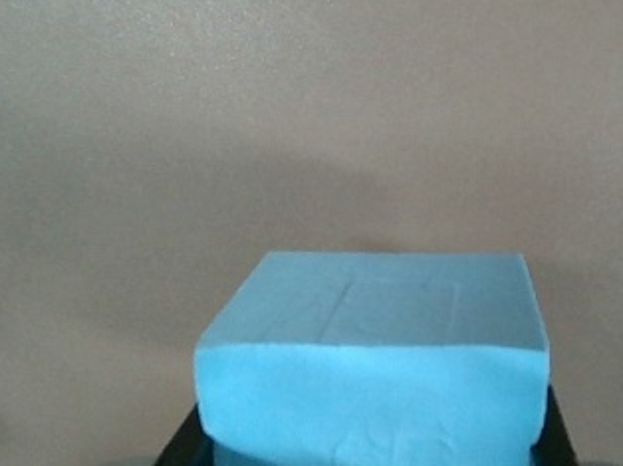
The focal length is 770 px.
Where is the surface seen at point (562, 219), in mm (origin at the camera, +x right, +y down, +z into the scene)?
(80, -4, 239)

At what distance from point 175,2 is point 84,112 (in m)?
0.045

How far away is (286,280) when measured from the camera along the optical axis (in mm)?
168

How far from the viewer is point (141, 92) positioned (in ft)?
0.822

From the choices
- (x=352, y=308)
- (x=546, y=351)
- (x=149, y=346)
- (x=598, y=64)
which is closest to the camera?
(x=546, y=351)

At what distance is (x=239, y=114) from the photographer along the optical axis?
24.7 cm

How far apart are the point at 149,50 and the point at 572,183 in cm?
14.1

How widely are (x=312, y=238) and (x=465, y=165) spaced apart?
54 mm

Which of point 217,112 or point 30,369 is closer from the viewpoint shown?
point 217,112

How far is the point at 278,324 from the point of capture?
0.471 feet

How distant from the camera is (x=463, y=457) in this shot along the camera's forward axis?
134 mm

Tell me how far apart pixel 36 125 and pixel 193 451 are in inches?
6.09

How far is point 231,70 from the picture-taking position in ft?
0.805

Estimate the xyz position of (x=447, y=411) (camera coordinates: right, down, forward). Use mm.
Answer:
(23, 30, 132)

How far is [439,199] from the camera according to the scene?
0.244 meters

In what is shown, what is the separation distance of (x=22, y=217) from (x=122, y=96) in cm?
5.1

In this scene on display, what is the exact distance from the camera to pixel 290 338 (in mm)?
137

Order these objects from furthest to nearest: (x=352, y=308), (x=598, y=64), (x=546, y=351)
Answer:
1. (x=598, y=64)
2. (x=352, y=308)
3. (x=546, y=351)

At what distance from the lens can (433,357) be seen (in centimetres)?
13.1

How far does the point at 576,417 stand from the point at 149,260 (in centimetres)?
14.9

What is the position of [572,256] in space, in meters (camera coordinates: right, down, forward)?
(0.084, 0.008, 0.241)

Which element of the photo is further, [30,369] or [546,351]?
[30,369]

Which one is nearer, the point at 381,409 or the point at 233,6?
the point at 381,409
